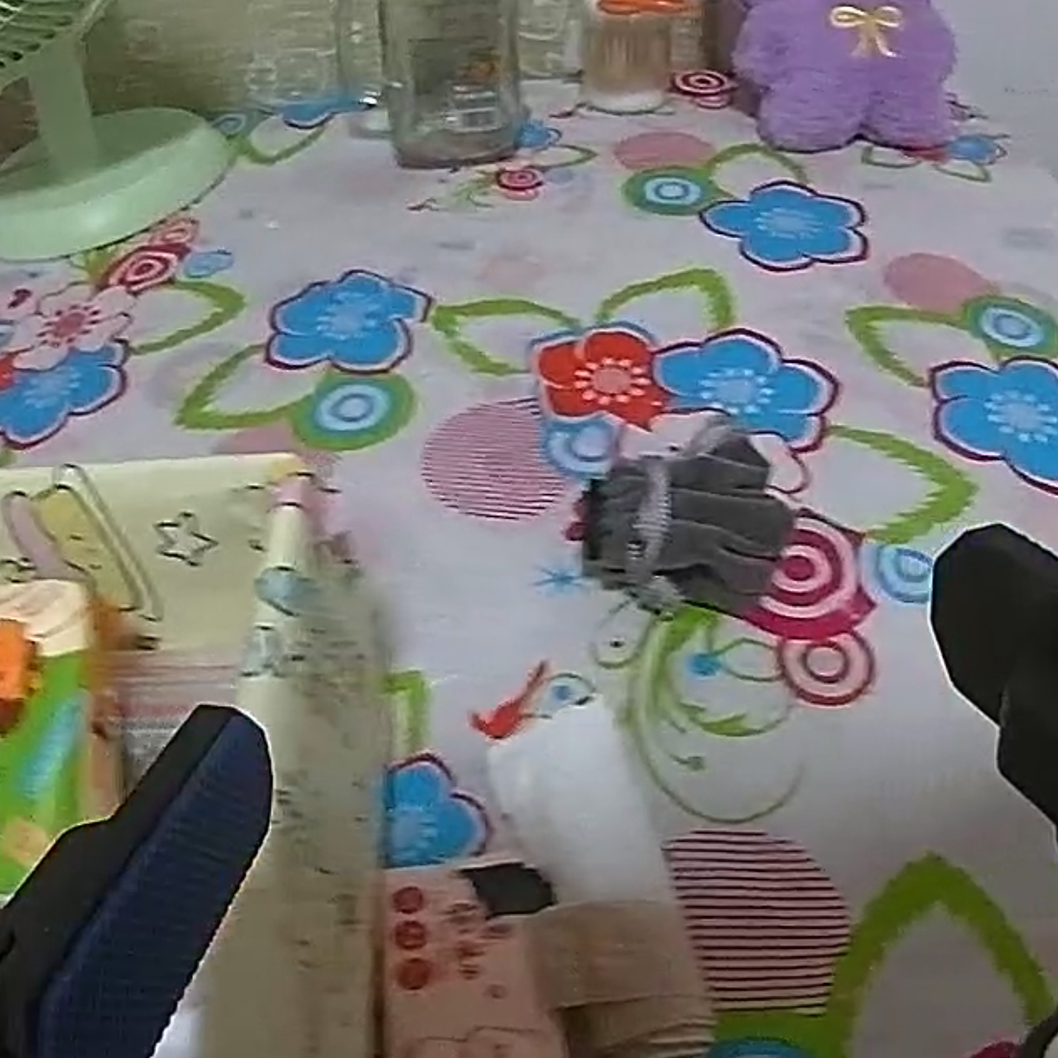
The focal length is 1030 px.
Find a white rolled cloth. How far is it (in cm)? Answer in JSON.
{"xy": [581, 804], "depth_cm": 24.0}
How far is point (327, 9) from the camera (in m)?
0.628
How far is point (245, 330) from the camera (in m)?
0.439
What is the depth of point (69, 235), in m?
0.499
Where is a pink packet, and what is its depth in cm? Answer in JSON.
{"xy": [481, 1055], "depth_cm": 19.9}
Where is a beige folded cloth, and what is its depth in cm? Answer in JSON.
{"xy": [631, 988], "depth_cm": 20.8}
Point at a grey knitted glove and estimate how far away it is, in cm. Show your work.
Pixel: (690, 544)
Endpoints: (649, 606), (726, 422)
Apparent size = sqrt((726 - 649)^2 + (606 - 422)^2) = 199 px
Physical size: about 6.4 cm
Distance from the camera = focal length * physical size / apparent size = 1030 * 6.4 / 199 = 33.1 cm
